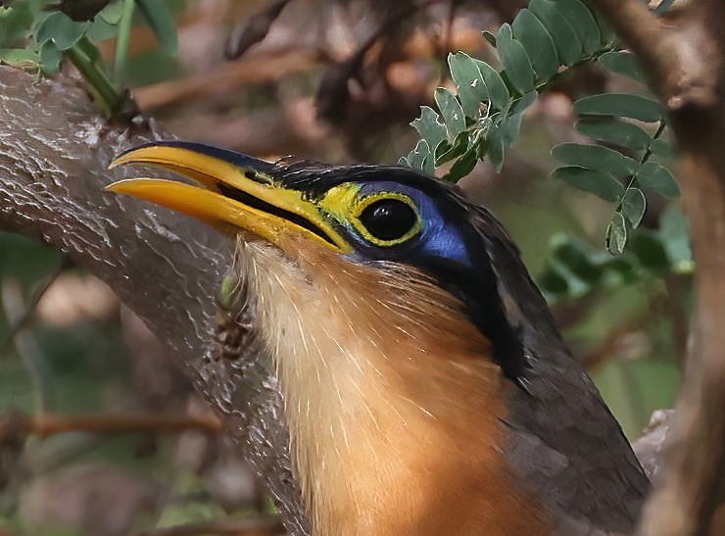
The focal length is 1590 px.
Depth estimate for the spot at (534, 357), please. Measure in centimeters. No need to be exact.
27 cm

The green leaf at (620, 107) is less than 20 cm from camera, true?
no

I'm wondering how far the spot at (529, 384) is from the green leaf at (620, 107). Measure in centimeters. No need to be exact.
5 cm

